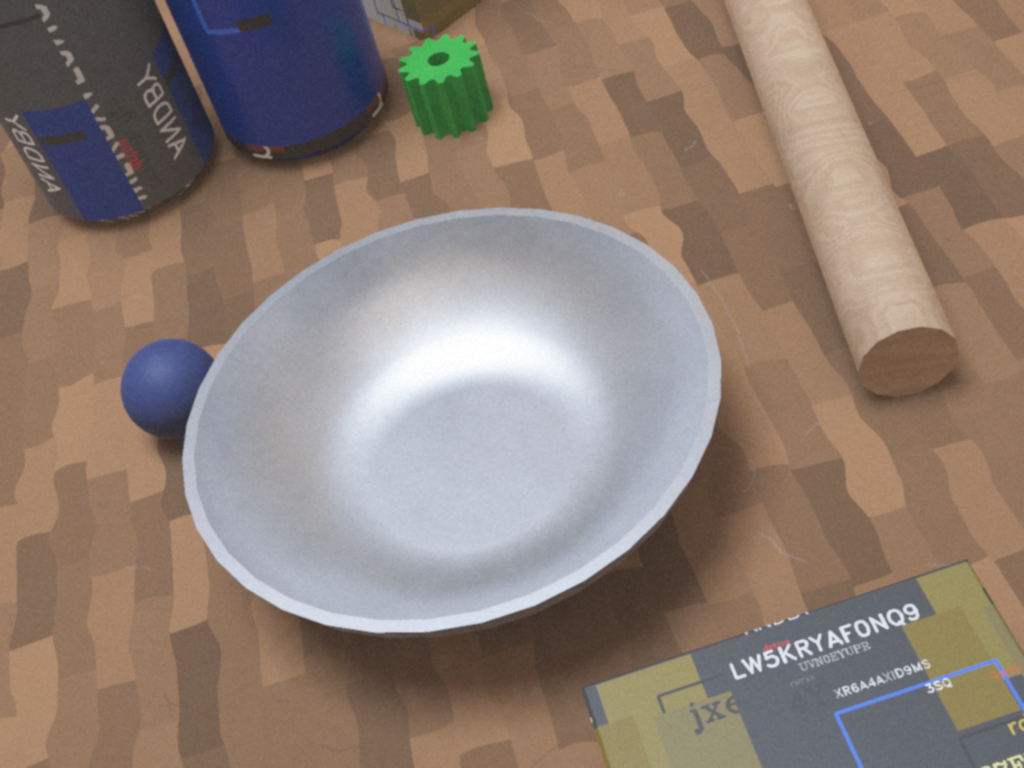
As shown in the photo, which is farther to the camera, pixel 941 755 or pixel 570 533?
pixel 570 533

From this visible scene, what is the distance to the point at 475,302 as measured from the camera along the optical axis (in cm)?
37.7

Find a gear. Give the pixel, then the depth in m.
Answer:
[446, 86], 0.437 m

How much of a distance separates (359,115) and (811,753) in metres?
0.278

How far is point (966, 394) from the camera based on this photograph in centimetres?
33.8

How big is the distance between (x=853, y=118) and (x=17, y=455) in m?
0.261

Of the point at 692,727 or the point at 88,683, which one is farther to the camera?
the point at 88,683

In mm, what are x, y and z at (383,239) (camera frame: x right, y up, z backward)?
(-36, 40, -373)

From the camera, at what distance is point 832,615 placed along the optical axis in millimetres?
270

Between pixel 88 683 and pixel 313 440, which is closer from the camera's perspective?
pixel 88 683

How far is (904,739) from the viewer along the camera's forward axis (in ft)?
0.820

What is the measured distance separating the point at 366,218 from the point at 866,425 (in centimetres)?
17.8

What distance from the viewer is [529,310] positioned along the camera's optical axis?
1.223 ft

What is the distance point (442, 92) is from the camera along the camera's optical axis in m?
0.437

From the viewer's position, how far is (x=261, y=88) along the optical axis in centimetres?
43.2

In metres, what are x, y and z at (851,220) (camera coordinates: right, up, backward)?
(0.089, 0.043, -0.351)

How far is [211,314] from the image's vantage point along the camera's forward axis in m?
0.417

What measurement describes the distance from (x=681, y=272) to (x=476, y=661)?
0.439 feet
